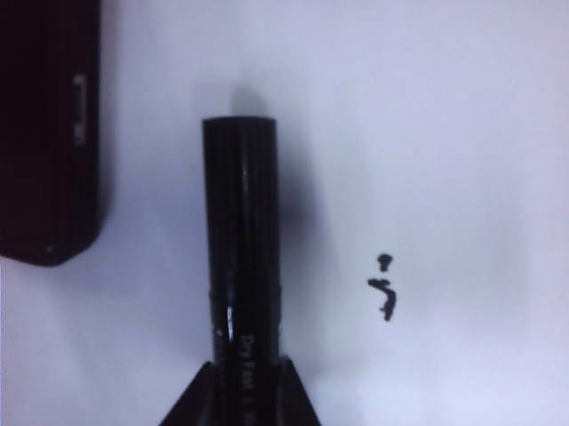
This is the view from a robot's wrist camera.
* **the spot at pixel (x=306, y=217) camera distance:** 9.4 cm
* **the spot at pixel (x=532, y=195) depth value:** 8.2 cm
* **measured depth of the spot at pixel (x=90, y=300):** 11.4 cm
